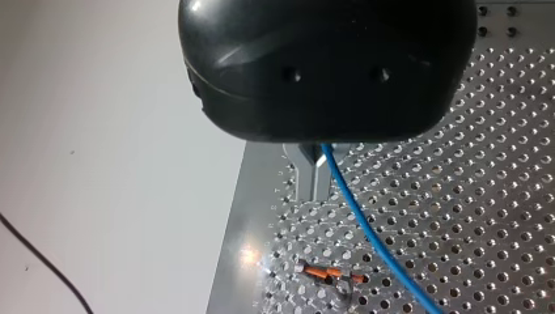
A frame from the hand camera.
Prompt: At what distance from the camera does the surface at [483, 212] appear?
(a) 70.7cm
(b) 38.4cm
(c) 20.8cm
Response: b

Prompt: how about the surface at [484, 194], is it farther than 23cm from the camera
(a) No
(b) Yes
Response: b

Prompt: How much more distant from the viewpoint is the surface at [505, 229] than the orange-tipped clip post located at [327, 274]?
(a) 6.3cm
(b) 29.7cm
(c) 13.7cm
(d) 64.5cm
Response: c

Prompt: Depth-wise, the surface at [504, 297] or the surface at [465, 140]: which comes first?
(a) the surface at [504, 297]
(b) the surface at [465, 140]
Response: a

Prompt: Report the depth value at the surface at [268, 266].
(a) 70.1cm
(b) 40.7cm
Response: b

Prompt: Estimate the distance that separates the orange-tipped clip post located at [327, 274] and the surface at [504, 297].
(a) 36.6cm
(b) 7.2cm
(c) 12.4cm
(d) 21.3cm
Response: d

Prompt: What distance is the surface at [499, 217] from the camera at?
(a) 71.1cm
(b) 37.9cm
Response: b

